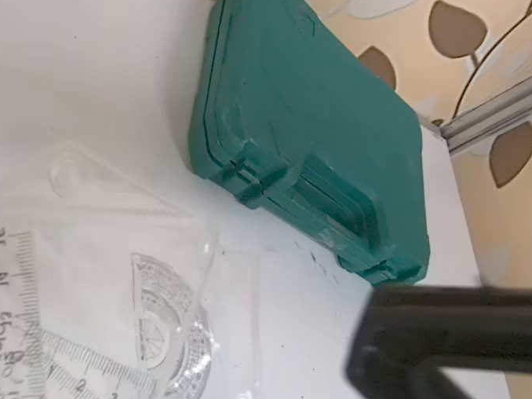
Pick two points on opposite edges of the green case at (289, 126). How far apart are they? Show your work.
Physical size ≈ 25.6 cm
Edge pixels: (206, 43), (427, 264)
Size in the image = √((427 - 206)² + (264 - 43)²) = 313 px
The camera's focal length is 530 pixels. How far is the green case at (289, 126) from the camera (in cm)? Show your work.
Distance from the camera = focal length × physical size / size in the image = 530 × 25.6 / 313 = 43.3 cm
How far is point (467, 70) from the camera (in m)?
0.661
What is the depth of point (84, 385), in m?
0.286
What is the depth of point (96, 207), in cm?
32.5
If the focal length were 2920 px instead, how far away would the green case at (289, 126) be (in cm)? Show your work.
Distance from the camera = focal length × physical size / size in the image = 2920 × 25.6 / 313 = 238.8 cm
